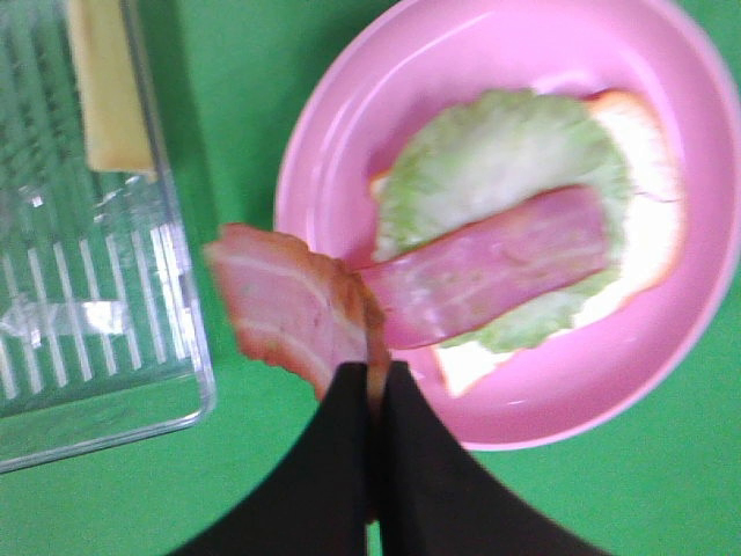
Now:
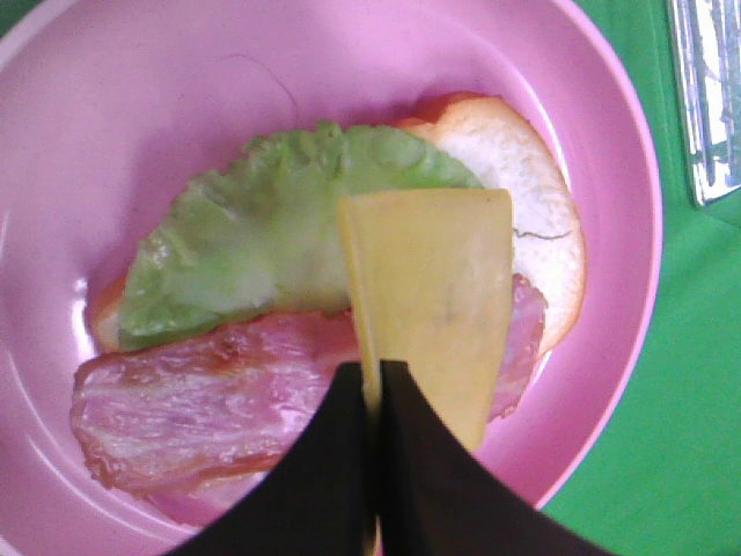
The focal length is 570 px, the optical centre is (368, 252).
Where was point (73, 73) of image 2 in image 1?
[397, 41]
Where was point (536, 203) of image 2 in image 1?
[655, 172]
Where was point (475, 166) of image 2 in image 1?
[615, 135]
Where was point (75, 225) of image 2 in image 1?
[369, 129]
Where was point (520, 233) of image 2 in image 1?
[640, 191]
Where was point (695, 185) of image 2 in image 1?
out of view
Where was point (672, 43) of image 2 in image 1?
out of view
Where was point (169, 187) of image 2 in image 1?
[423, 118]
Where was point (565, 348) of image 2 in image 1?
[666, 299]
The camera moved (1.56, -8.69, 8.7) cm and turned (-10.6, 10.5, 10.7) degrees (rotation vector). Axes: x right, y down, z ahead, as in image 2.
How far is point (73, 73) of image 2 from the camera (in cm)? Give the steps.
In image 1: (397, 41)
Lens distortion: small
Corrected for the turn = (397, 41) rotated by (10.6, -10.5, -10.7) degrees = (235, -85)
Parallax in x = 235 - 73 = 162 px
Pixels from centre = 235 - 368 = -133 px
Depth = (focal length * move right - pixels from centre * move ahead) / parallax = (570 * 1.56 - (-133) * 8.7) / 162 = (889.2 - (-1157.1)) / 162 = 2046.3 / 162 = 12.6 cm
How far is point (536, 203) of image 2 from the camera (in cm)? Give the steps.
In image 1: (655, 172)
Lens distortion: small
Corrected for the turn = (655, 172) rotated by (10.6, -10.5, -10.7) degrees = (516, 28)
Parallax in y = 28 - 203 = -175 px
Pixels from centre = 28 - 252 = -224 px
Depth = (focal length * move down - pixels from centre * move ahead) / parallax = (570 * (-8.69) - (-224) * 8.7) / (-175) = (-4953.3 - (-1948.8)) / (-175) = -3004.5 / (-175) = 17.2 cm
